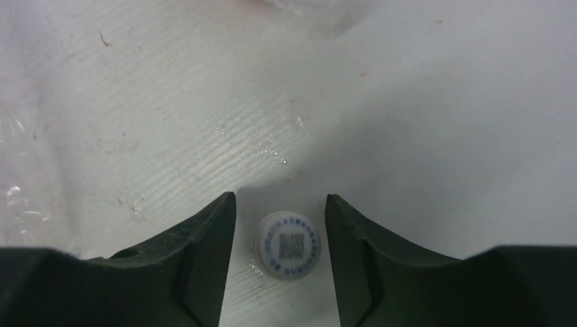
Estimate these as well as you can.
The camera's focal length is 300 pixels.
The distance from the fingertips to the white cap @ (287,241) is 2.1 cm.
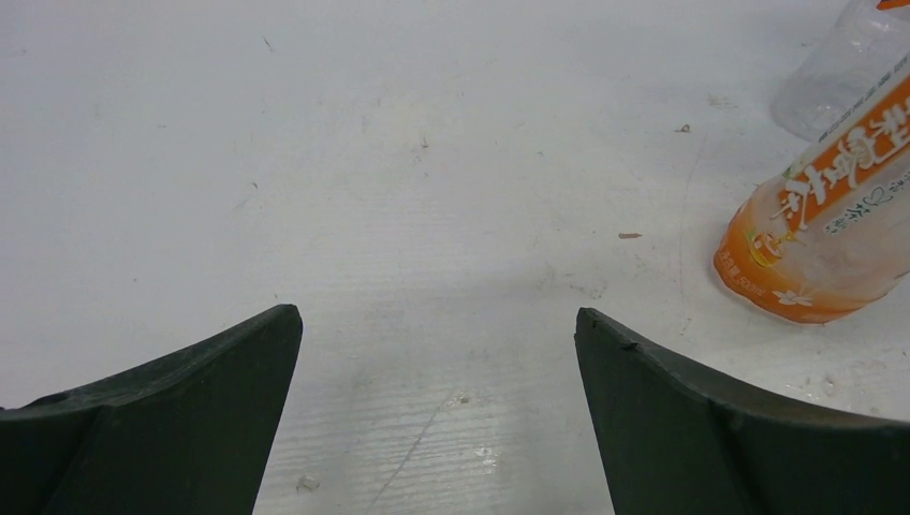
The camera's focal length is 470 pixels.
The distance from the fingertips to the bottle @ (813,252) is 15.2 cm.
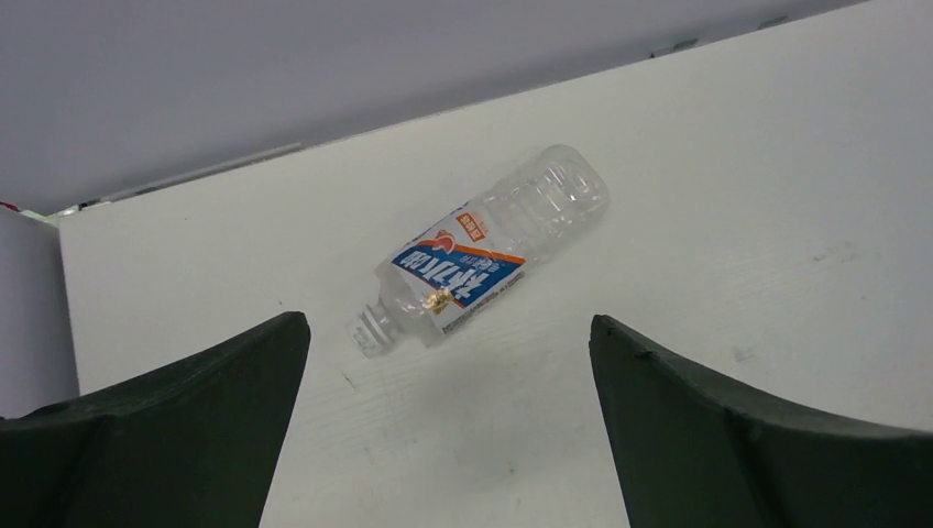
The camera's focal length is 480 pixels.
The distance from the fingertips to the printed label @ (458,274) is 15.3 cm.
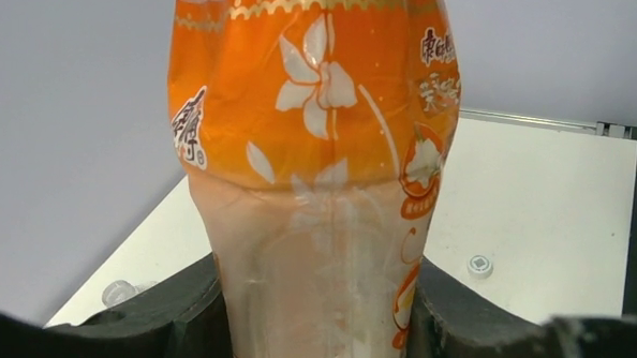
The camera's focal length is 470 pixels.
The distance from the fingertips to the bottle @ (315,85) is 9.1 cm.
